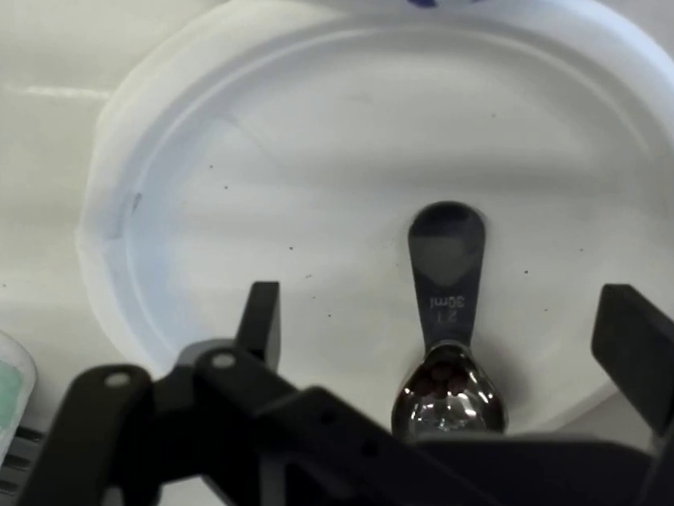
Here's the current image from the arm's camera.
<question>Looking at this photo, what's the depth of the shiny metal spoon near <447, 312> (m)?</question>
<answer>0.240 meters, roughly.</answer>
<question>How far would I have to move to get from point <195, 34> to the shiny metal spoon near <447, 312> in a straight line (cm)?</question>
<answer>It comes to 14.1 centimeters.</answer>
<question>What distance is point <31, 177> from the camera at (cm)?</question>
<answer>Approximately 21.4 centimeters.</answer>
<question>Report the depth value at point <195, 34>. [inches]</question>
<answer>The camera is 6.8 inches from point <195, 34>.</answer>
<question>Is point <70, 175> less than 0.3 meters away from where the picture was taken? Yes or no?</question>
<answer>yes</answer>
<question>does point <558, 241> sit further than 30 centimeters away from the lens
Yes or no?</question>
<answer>no</answer>
